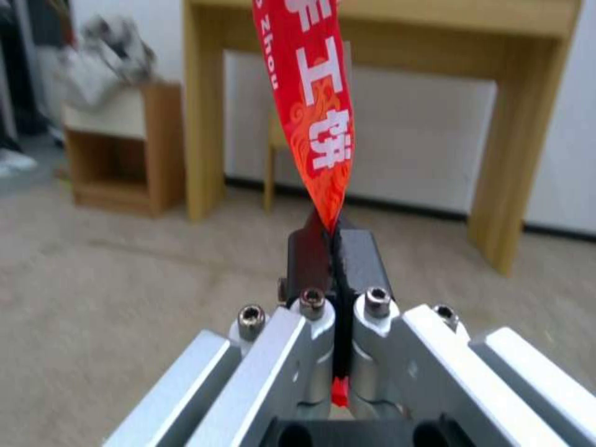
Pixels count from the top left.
Ranking the spot at (136, 103) and the spot at (30, 123) by depth, the farther comes out as the spot at (30, 123).
The spot at (23, 246) appears at a camera distance of 1.1 m.
Measured point to point, the spot at (76, 55) and the spot at (441, 264) are 1.7 m apart.
Between the spot at (125, 41) and the spot at (562, 22), the lens is nearest to the spot at (562, 22).
The distance from the camera to the spot at (441, 264) is 1.3 m.
